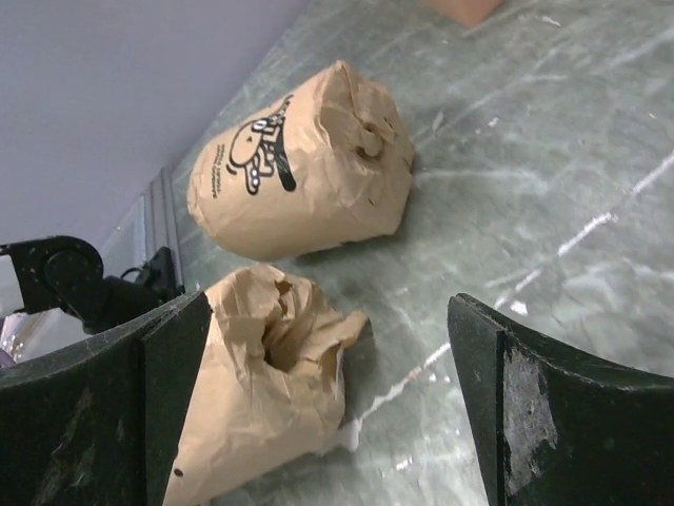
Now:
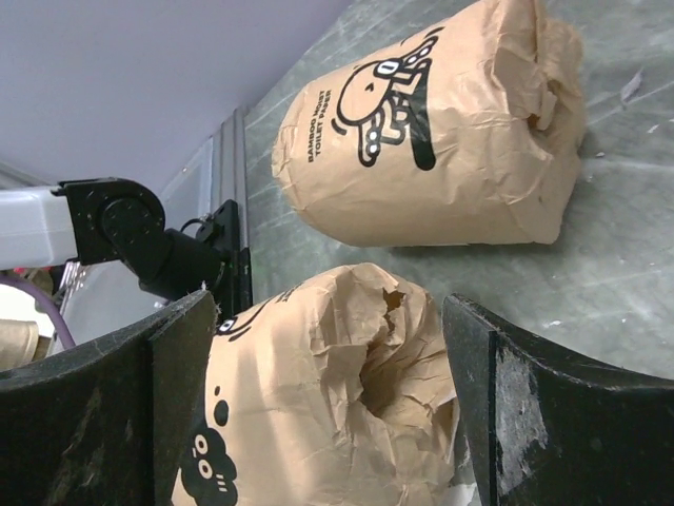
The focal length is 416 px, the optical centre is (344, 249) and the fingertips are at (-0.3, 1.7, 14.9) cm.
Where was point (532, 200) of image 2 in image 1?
[363, 202]
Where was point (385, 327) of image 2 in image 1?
[278, 307]
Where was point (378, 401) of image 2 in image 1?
[283, 367]
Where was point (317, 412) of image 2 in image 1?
[224, 360]
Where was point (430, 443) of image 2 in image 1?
[320, 386]
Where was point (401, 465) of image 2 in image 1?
[295, 398]
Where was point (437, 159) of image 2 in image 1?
[297, 183]
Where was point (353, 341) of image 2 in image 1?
[252, 316]
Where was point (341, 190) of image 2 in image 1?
[239, 215]
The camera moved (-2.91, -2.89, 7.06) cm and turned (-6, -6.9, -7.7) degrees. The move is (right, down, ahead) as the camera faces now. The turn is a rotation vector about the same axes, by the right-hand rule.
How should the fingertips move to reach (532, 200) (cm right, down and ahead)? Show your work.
Match in image 1: (363, 202)
Lens distortion: small
With the camera's turn undone = (363, 202) rotated by (6, 6.9, 7.7) degrees = (424, 163)
Parallax in x = 424 - 532 = -108 px
Pixels from centre = 424 - 344 = 80 px
Depth = (focal length * move right - pixels from centre * move ahead) / parallax = (416 * (-2.91) - 80 * 7.06) / (-108) = (-1210.56 - 564.8) / (-108) = -1775.36 / (-108) = 16.4 cm
Right of the camera = (x - centre x) * depth / focal length = (532 - 344) * 16.4 / 416 = 7.4 cm
Down from the camera = (y - centre y) * depth / focal length = (200 - 249) * 16.4 / 416 = -1.9 cm
From the fingertips = (right, down, depth) - fingertips = (7.4, -1.9, 16.4) - (-0.3, 1.7, 14.9) = (7.7, -3.6, 1.5) cm
Would closing now pinch that exact spot? no
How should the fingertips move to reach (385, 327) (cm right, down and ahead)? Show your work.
Match in image 1: (278, 307)
Lens distortion: small
With the camera's turn undone = (278, 307) rotated by (6, 6.9, 7.7) degrees = (325, 257)
Parallax in y = 257 - 327 = -70 px
Pixels from centre = 257 - 249 = 8 px
Depth = (focal length * move down - pixels from centre * move ahead) / parallax = (416 * (-2.89) - 8 * 7.06) / (-70) = (-1202.24 - 56.48) / (-70) = -1258.72 / (-70) = 18.0 cm
Right of the camera = (x - centre x) * depth / focal length = (385 - 344) * 18.0 / 416 = 1.8 cm
Down from the camera = (y - centre y) * depth / focal length = (327 - 249) * 18.0 / 416 = 3.4 cm
From the fingertips = (right, down, depth) - fingertips = (1.8, 3.4, 18.0) - (-0.3, 1.7, 14.9) = (2.1, 1.7, 3.1) cm
Would closing now pinch that exact spot? no
